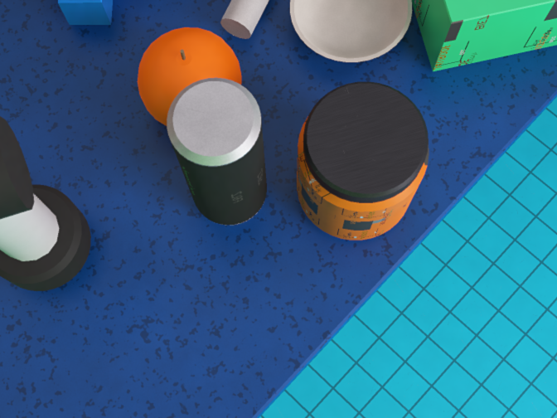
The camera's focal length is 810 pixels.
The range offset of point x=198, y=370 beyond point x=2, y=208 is 13 centimetres.
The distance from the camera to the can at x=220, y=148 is 45 centimetres.
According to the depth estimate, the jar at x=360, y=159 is 48 centimetres from the camera.
